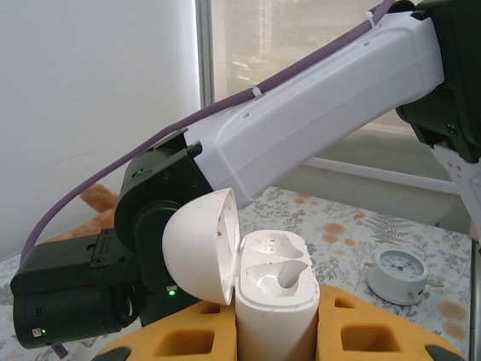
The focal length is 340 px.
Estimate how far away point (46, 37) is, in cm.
61.5
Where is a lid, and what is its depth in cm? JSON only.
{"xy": [201, 230], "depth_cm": 7.7}
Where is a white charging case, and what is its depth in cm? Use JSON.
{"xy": [268, 268], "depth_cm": 8.5}
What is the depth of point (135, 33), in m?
0.768
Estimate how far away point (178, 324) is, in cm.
7.2
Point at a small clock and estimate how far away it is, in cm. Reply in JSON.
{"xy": [398, 275], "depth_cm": 49.4}
